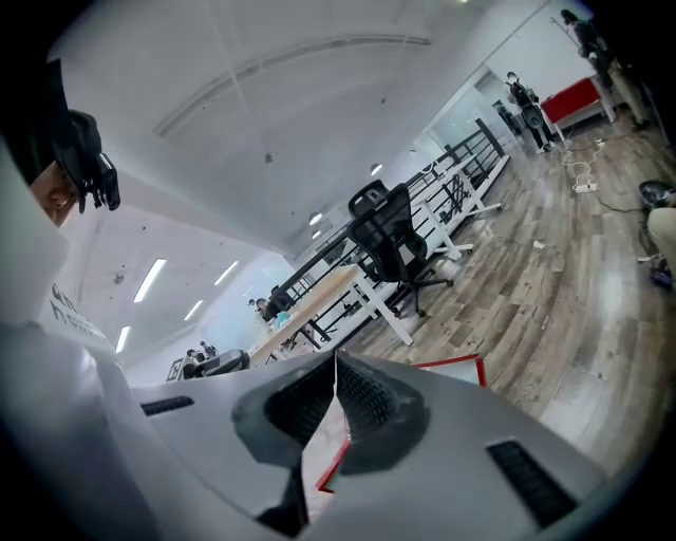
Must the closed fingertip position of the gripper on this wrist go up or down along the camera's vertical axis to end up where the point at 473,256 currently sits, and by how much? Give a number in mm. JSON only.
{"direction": "up", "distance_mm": 218}

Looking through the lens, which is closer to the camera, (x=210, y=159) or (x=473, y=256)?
(x=473, y=256)

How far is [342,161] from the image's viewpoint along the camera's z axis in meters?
4.83

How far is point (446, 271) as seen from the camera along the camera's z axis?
1508mm

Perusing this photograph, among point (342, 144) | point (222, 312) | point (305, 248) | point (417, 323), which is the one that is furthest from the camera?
point (305, 248)

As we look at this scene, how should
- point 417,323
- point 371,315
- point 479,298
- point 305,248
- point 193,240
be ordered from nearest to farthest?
point 479,298 < point 417,323 < point 371,315 < point 193,240 < point 305,248

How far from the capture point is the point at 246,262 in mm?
5427

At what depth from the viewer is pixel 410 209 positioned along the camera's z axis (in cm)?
102.7

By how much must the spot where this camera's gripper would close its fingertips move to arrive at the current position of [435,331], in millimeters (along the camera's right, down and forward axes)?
(733, 381, 926)

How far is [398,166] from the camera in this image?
5.49 m

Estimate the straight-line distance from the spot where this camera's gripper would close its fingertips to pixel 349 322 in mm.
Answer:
2003

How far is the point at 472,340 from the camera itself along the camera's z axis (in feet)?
2.43

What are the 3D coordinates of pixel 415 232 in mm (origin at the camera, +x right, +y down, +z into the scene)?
(631, -321, 1193)

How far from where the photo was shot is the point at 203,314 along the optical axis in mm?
5114

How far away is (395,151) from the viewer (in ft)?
17.12

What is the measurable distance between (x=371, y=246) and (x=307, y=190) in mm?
4869

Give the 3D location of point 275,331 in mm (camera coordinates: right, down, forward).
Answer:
(-453, 426, 1078)

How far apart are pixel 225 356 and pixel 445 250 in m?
2.20

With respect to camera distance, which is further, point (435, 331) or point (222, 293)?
point (222, 293)

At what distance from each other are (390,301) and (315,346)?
109.4 centimetres

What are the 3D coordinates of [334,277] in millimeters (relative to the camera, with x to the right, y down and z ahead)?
(-24, 36, 1200)

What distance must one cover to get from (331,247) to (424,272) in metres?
1.15

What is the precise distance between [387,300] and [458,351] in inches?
45.78

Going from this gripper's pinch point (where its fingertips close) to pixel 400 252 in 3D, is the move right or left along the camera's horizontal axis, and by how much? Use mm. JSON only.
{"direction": "right", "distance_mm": 478}

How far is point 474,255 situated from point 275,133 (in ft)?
12.45

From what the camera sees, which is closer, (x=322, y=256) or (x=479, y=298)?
(x=479, y=298)

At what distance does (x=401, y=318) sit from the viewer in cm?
146.1
